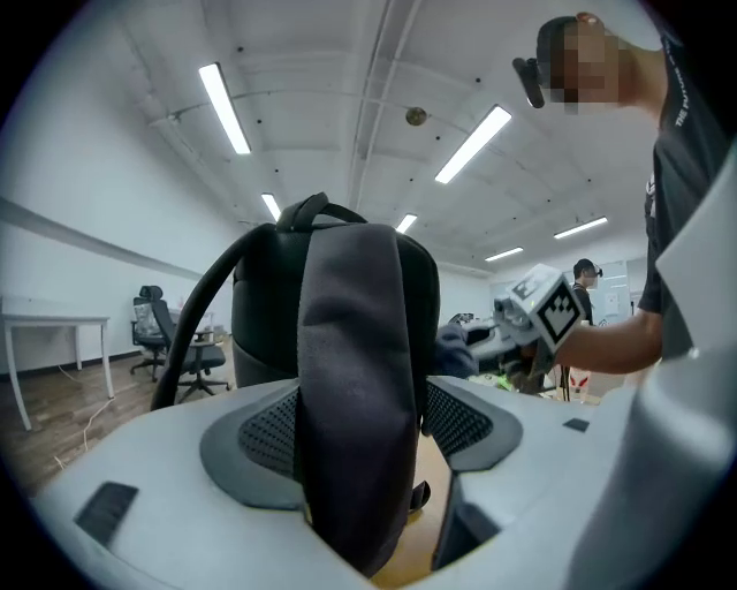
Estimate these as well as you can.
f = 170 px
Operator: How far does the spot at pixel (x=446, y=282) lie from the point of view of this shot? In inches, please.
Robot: 215.6 in
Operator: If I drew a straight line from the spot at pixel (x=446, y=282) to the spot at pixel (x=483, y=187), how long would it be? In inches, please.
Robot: 125.1 in
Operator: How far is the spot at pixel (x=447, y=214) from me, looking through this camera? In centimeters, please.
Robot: 408.3 cm
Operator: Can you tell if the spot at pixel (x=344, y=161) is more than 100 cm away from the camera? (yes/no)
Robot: yes
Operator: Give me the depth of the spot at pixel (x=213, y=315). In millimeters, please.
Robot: 2752 mm
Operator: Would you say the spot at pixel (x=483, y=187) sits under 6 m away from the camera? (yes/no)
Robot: yes
